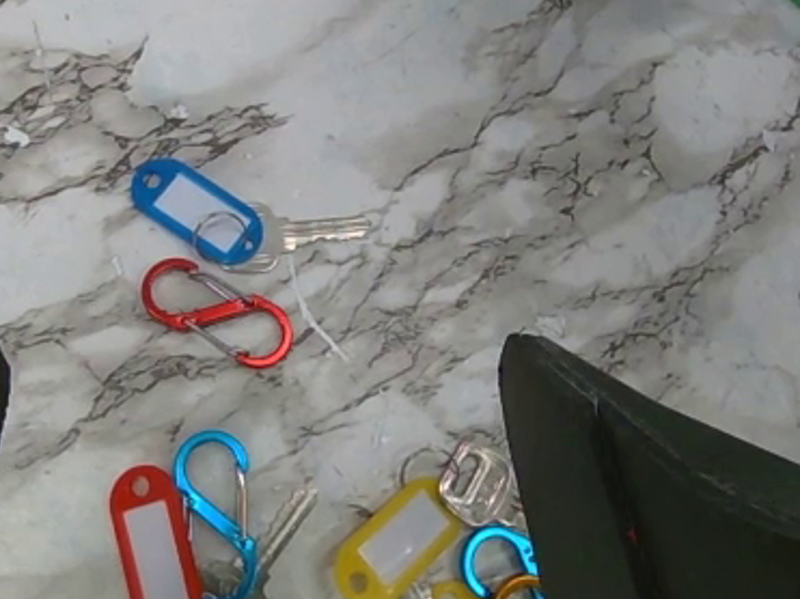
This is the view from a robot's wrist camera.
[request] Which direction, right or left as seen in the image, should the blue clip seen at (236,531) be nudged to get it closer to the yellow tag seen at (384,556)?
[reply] right
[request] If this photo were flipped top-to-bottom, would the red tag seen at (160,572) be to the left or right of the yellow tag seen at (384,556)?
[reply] left
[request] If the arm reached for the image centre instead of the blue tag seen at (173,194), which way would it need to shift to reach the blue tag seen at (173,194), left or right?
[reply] left
